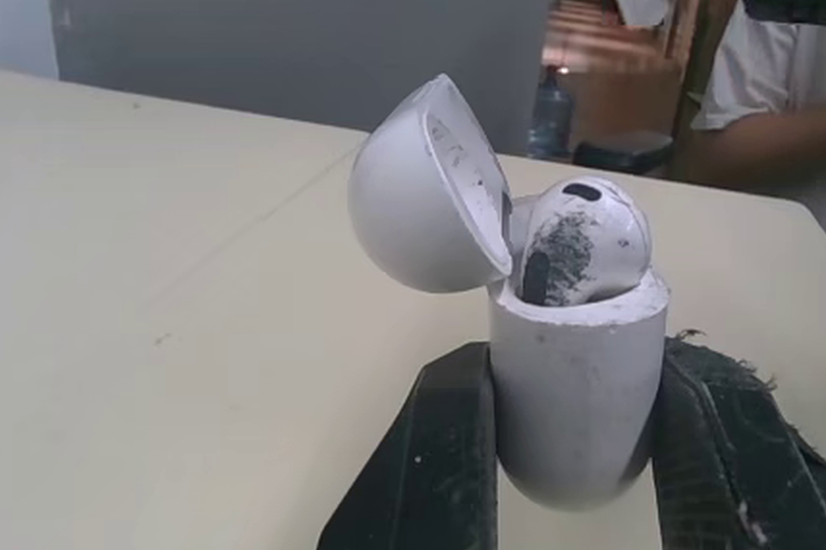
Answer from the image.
Q: If x-coordinates increased from the right edge toward the left edge, would the lid have a lower x-coordinate than the earbud at (589, 236)?
A: no
Q: If the lid stays put and the earbud at (589, 236) is nudged so they separate, which way is the earbud at (589, 236) nudged, left or right, as the camera sees it?
A: right
